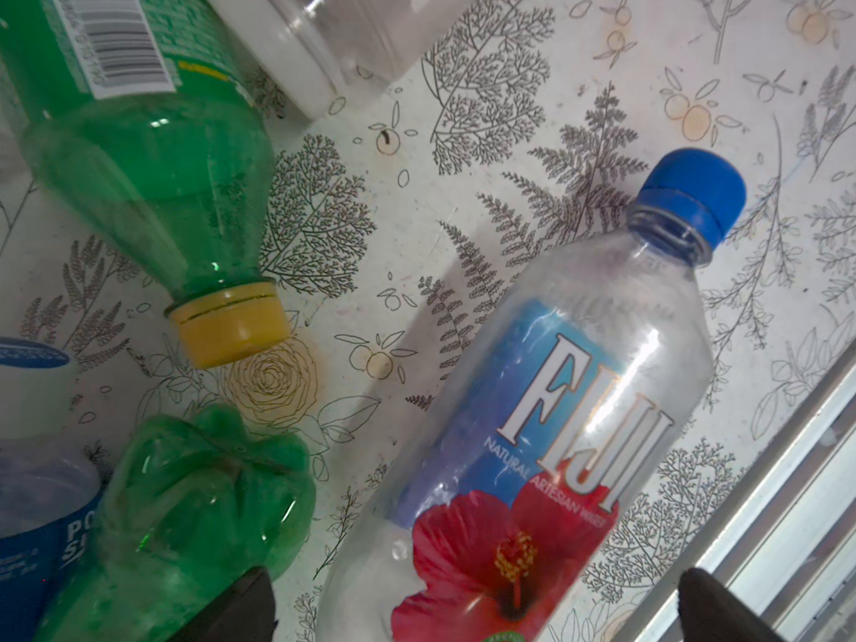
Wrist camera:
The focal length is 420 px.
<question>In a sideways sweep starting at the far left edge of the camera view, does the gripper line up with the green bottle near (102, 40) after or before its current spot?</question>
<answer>before</answer>
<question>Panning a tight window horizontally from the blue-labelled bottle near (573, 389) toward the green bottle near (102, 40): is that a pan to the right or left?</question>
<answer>left</answer>
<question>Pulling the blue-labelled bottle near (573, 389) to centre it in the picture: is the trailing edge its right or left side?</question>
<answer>right</answer>
